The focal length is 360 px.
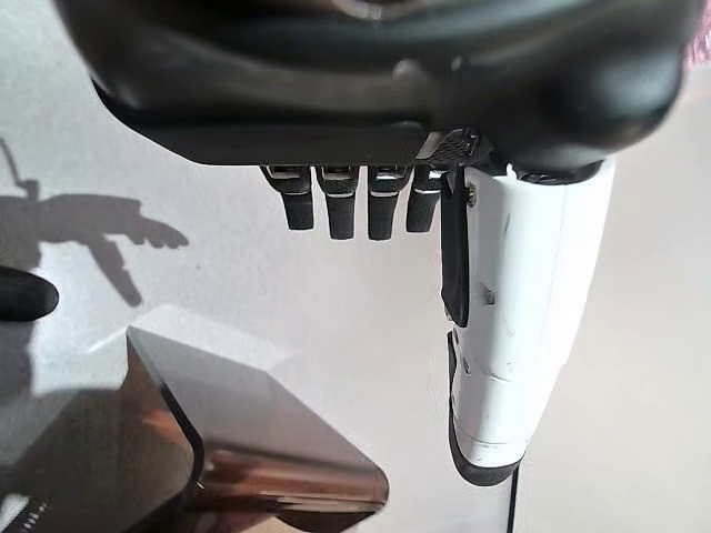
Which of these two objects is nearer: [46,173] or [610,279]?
[46,173]

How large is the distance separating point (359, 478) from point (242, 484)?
0.152 meters

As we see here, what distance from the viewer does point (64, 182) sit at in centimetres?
47.7

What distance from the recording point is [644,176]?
1.468m

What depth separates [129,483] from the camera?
518mm

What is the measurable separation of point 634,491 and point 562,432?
0.269 m

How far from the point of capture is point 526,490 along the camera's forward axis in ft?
4.786

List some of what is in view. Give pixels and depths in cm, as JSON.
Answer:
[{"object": "brown lid", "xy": [222, 444], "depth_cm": 28.5}]

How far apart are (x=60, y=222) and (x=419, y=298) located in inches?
32.94

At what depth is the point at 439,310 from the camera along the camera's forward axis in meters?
1.153

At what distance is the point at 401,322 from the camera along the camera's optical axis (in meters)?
1.002

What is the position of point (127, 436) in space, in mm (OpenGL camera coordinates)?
(-337, -250, -518)

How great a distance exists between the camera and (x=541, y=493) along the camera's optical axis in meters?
1.426

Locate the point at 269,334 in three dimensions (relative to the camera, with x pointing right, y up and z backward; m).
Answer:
(-0.181, -0.141, -0.697)

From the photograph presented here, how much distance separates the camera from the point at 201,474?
0.843ft

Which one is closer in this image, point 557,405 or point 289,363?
point 289,363

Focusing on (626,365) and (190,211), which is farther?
(626,365)

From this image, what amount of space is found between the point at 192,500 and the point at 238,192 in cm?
50.5
